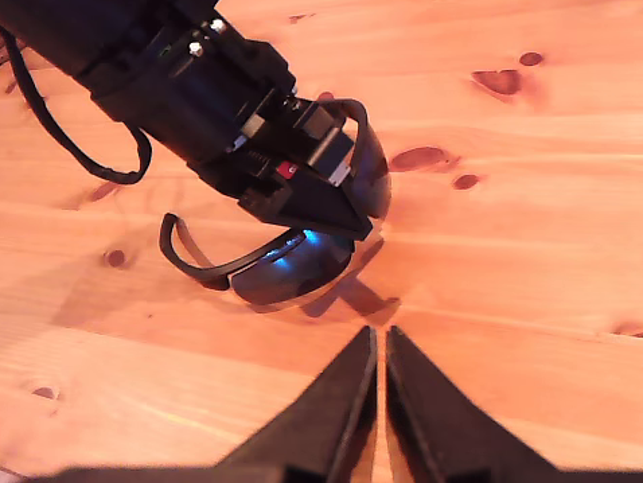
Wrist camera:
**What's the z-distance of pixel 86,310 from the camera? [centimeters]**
That's 41.3 cm.

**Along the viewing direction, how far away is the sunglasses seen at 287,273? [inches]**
It's 12.1 in away.

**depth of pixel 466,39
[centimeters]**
The camera is 42.7 cm from pixel 466,39.

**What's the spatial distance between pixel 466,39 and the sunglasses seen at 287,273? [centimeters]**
~23.4 cm

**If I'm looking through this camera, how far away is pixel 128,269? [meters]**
Approximately 0.422 m.

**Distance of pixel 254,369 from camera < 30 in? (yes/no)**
Yes

